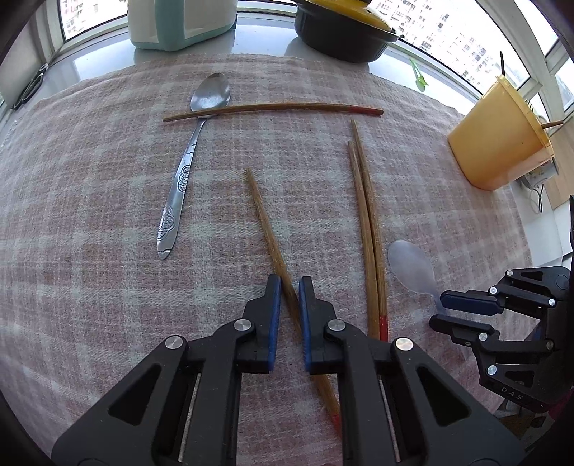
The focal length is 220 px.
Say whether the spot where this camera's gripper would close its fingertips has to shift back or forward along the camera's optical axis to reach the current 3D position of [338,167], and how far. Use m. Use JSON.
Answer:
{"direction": "forward", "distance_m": 0.036}

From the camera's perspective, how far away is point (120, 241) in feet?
0.366

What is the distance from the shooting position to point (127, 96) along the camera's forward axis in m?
0.149

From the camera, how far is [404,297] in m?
0.142

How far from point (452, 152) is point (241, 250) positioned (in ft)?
0.993

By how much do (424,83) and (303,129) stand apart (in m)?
0.369

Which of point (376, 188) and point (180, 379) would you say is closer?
point (180, 379)

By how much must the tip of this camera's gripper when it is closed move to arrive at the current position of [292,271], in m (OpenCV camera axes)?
(0.003, -0.008, 0.001)

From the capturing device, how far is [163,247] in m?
0.117

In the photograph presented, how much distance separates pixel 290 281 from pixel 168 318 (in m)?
0.076

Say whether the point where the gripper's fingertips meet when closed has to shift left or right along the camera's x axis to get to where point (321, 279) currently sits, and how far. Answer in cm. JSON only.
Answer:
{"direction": "right", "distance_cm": 2.1}

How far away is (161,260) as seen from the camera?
115mm

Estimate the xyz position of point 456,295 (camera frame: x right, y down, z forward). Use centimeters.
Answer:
(13.4, 5.5, 13.2)

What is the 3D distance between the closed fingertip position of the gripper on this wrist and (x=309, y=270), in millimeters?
16

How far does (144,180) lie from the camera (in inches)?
5.05

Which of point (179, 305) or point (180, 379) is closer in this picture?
point (180, 379)

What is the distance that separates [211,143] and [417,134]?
233mm

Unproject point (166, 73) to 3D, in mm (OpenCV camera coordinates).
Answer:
(-130, -164, 168)

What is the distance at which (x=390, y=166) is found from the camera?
184 mm

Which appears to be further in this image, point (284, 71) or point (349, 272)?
point (284, 71)

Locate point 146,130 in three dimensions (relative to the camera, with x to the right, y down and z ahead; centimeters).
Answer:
(-11.5, -7.8, 14.1)

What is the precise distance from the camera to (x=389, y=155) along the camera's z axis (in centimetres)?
18.9

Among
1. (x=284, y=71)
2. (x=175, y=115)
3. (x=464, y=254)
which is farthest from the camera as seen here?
(x=284, y=71)

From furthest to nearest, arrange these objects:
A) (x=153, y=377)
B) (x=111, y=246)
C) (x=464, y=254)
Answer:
(x=464, y=254)
(x=111, y=246)
(x=153, y=377)

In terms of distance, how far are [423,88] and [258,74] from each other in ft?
1.083

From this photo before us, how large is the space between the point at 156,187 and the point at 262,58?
19.8cm

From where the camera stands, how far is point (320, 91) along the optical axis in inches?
7.88
